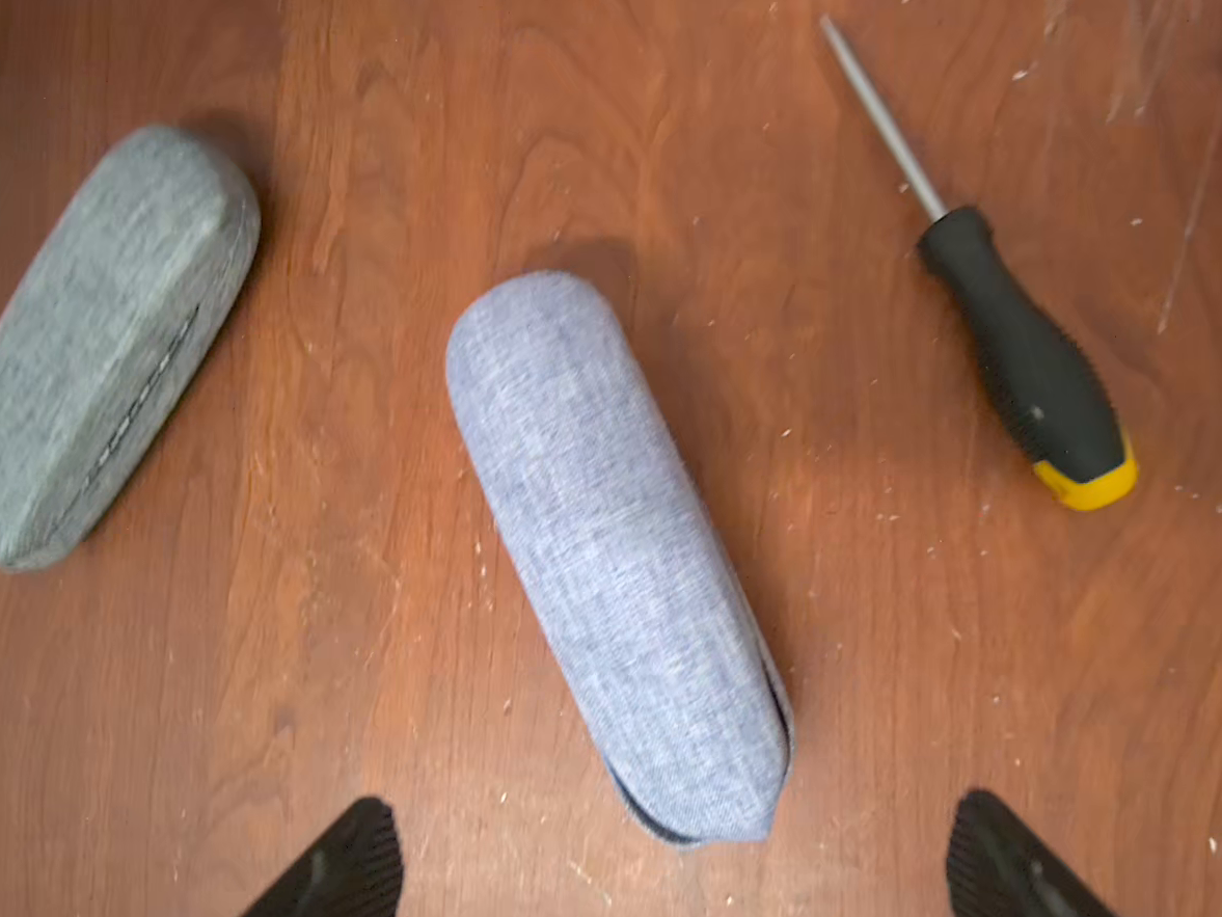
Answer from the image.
To pick up the dark grey fabric eyeglass case seen at (631,587), how wide is it across? No need to be exact.
6 cm
How long is the dark grey fabric eyeglass case seen at (631,587) at its longest point? No need to be exact.
16 cm
Estimate the camera's range to the dark grey fabric eyeglass case seen at (631,587). No need to be exact.
19 cm
